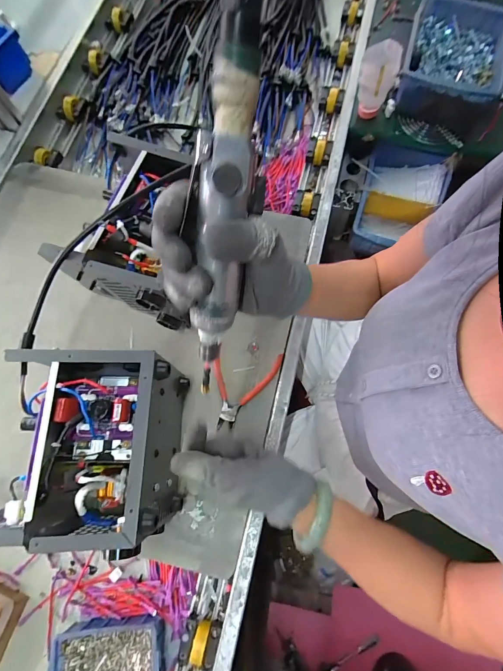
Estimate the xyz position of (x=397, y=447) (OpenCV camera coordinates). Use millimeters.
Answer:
(123, 95, 267)

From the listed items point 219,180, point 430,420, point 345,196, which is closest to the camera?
point 219,180

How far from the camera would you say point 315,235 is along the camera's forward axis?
1.958ft

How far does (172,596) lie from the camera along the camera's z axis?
482mm

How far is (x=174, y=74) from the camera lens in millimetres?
827

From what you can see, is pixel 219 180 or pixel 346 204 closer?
pixel 219 180

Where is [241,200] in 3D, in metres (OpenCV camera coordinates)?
(-0.006, -0.091, 0.225)

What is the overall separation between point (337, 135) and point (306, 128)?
0.382 ft

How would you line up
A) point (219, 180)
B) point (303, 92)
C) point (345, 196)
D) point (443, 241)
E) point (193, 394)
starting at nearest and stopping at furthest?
1. point (219, 180)
2. point (443, 241)
3. point (193, 394)
4. point (345, 196)
5. point (303, 92)

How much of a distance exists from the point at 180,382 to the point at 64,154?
1.918ft

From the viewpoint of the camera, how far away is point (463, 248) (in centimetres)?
25.5

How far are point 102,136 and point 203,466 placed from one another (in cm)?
82.8

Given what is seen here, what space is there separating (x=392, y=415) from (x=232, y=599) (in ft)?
1.18

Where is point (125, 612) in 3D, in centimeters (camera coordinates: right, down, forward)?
(-18.8, 41.8, 48.7)

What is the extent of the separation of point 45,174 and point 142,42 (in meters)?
0.43

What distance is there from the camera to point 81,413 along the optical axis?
0.38 metres

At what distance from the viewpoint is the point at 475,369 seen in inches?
9.16

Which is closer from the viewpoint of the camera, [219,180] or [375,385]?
[219,180]

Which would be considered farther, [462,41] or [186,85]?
[186,85]

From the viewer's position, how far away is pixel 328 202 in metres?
0.61

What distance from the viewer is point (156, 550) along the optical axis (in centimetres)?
45.4

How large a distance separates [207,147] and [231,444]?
0.27 meters

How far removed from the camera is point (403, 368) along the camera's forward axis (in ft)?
0.90
